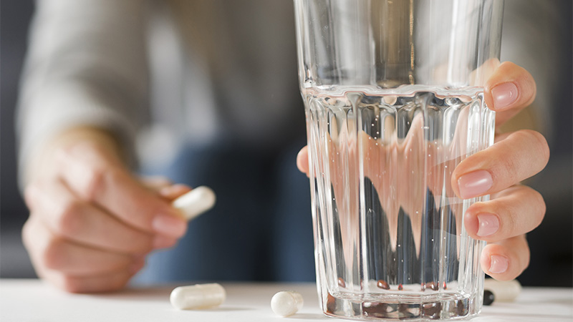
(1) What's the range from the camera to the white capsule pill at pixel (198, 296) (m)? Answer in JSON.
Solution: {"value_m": 0.310}
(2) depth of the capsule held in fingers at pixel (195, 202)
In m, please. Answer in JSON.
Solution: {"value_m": 0.352}
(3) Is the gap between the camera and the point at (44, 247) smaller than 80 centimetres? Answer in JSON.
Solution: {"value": true}
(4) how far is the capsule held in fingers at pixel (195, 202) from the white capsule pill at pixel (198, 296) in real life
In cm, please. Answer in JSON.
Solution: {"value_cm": 5.3}
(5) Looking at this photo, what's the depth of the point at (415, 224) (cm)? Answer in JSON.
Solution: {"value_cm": 27.9}
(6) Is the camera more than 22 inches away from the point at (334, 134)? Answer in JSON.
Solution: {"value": false}
